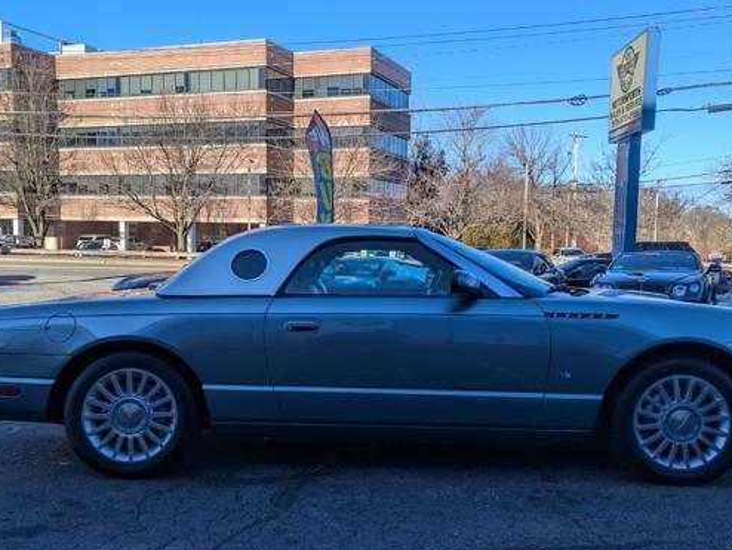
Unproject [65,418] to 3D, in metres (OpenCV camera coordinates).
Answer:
(-1.82, 0.87, 4.26)

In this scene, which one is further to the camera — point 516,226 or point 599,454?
point 516,226

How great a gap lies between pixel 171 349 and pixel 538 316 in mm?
2178

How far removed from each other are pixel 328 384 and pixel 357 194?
129 ft

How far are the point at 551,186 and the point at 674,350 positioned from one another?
54.4 m

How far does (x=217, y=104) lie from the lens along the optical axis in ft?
168

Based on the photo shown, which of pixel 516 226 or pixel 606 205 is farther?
pixel 606 205

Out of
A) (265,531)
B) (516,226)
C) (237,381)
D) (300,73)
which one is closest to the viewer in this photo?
(265,531)

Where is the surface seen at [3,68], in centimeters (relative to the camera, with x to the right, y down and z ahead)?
(-2802, -1593, 5493)

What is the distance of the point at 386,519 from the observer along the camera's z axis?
143 inches

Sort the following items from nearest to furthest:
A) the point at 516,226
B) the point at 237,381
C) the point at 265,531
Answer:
1. the point at 265,531
2. the point at 237,381
3. the point at 516,226

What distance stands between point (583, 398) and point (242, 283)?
2124 mm

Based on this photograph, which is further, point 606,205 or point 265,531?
point 606,205

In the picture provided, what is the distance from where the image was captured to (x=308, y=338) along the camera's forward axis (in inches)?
161

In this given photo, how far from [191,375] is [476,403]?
173 cm

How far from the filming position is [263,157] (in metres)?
50.5

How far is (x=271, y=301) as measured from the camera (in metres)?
4.18

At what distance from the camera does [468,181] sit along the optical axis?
40.4 m

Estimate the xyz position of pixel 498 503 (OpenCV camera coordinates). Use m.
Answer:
(0.74, 1.27, 3.84)

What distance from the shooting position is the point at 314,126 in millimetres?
13686

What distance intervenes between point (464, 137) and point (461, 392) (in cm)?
3720

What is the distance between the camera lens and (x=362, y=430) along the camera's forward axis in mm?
4153

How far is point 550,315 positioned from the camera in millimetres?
4028
